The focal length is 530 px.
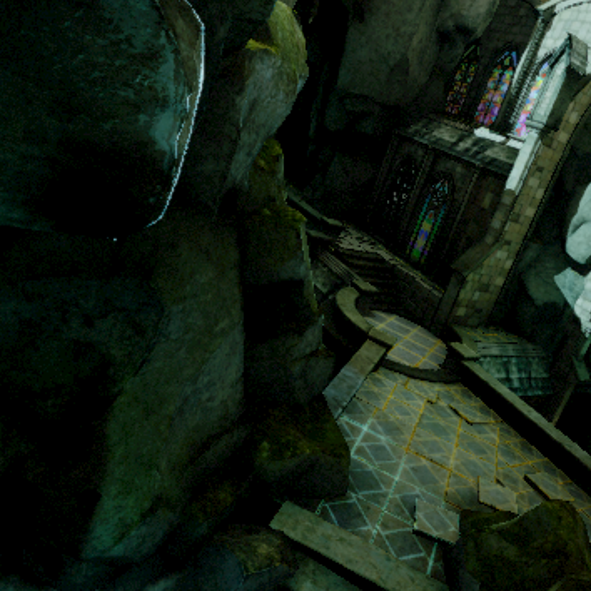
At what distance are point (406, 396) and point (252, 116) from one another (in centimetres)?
1046

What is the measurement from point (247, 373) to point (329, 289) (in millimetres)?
12302

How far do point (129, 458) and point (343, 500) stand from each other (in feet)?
16.2

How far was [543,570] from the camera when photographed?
8796 millimetres

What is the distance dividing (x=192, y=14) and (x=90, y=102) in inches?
73.2

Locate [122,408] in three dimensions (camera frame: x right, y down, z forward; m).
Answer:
(-2.56, 1.68, 8.72)

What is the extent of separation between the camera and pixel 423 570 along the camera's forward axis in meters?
10.5

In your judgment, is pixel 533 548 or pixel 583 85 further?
pixel 583 85

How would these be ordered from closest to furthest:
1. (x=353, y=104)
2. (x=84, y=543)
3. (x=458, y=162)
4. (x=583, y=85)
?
(x=84, y=543) → (x=583, y=85) → (x=458, y=162) → (x=353, y=104)

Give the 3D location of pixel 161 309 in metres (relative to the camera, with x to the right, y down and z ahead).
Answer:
(-2.04, 0.19, 8.79)

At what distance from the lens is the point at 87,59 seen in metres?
5.50

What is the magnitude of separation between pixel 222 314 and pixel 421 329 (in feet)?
48.3

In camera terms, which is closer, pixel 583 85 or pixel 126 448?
pixel 126 448

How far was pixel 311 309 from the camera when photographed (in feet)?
39.0

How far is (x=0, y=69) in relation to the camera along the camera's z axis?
5.28 meters

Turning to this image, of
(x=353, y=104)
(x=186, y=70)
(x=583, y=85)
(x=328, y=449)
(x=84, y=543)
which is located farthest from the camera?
(x=353, y=104)

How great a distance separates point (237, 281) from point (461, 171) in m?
17.4

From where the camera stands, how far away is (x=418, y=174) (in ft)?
86.2

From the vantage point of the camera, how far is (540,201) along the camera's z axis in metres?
21.3

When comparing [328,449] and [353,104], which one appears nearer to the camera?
[328,449]

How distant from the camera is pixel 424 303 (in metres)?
23.3

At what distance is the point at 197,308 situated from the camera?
30.8 feet

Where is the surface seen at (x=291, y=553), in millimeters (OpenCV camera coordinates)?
(-3, 4608, 10051)
